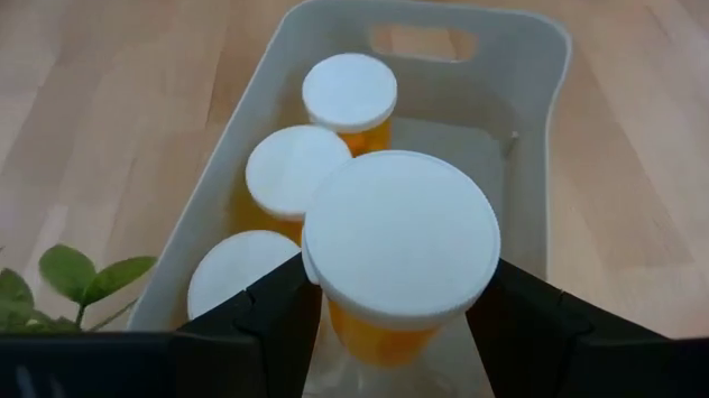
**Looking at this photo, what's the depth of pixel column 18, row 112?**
0.267 metres

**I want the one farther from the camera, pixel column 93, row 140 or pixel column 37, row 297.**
pixel column 93, row 140

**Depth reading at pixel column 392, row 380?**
0.159 metres

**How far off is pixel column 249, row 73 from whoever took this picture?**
0.272 metres

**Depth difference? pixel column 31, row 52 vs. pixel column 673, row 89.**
0.071 metres

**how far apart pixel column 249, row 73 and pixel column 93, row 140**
0.116 metres

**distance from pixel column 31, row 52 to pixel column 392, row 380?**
0.375 metres

